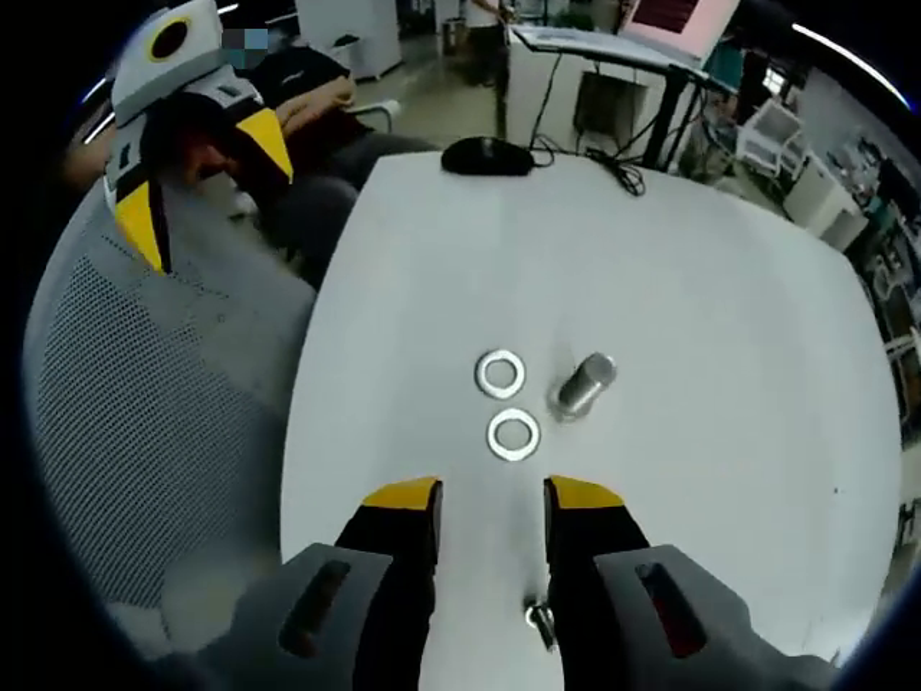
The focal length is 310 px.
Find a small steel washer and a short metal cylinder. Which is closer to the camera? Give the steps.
Small steel washer: pixel (500, 356), depth: about 22.2 cm
Short metal cylinder: pixel (596, 373), depth: about 14.6 cm
Depths: 14.6 < 22.2
Closer: short metal cylinder
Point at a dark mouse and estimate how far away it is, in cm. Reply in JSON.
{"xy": [475, 154], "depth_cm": 31.3}
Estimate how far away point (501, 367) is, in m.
0.220
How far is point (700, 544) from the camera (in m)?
0.153
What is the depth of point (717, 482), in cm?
17.4
